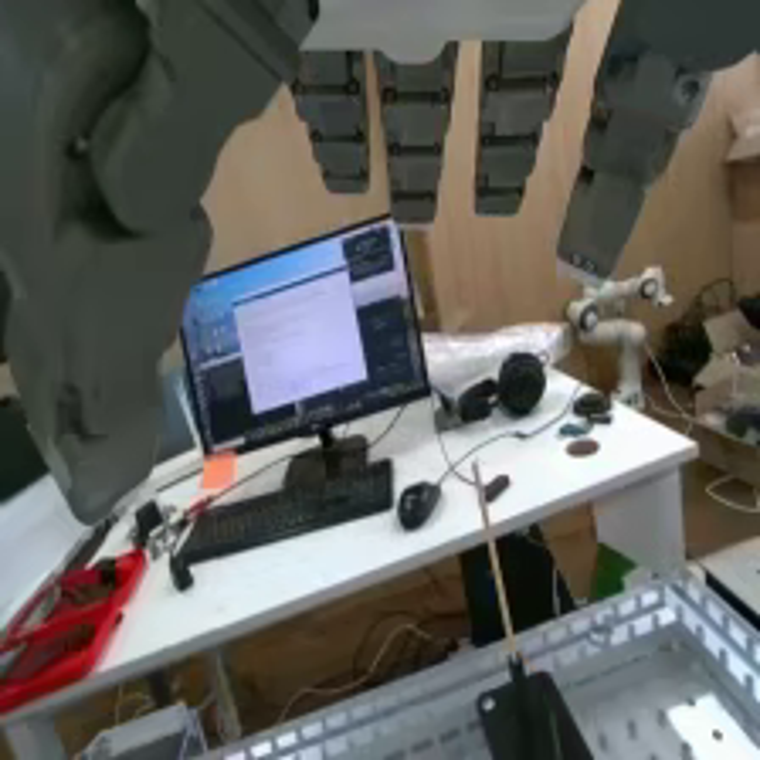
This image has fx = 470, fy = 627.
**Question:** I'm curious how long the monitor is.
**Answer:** 21.2 inches

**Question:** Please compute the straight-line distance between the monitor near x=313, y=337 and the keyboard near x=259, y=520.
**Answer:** 12.9 inches

